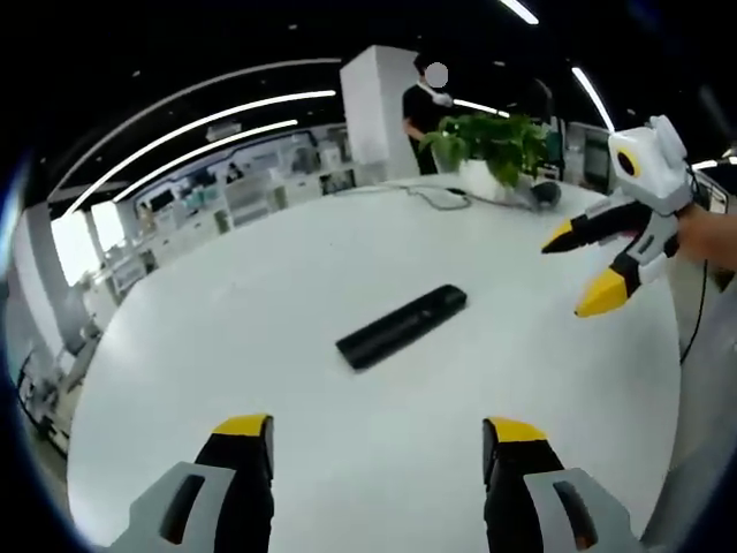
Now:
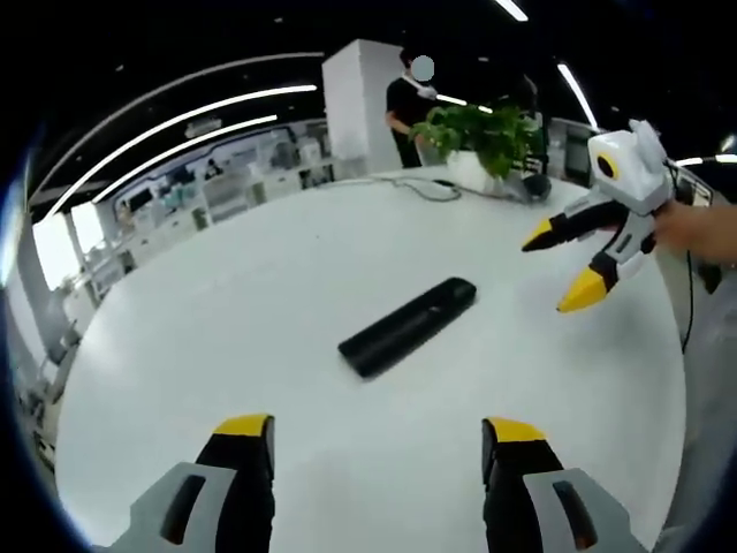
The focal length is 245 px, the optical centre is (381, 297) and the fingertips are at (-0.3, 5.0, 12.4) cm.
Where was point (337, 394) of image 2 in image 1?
[335, 391]
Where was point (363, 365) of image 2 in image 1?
[360, 362]
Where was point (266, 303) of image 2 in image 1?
[278, 305]
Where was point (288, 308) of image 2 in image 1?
[297, 309]
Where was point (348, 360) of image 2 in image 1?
[346, 356]
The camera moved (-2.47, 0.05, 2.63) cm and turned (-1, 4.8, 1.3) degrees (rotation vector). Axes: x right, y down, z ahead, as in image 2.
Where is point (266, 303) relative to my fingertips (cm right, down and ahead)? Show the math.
In image 1: (278, 305)
Lens distortion: too large to triangulate
Depth ≈ 27.2 cm
Right of the camera ≈ -13.9 cm
Down from the camera ≈ 0.8 cm
Offset = (right, down, depth) - fingertips = (-13.9, 0.8, 27.2) - (-0.3, 5.0, 12.4) = (-13.6, -4.2, 14.8) cm
Would closing now pinch that exact spot? no
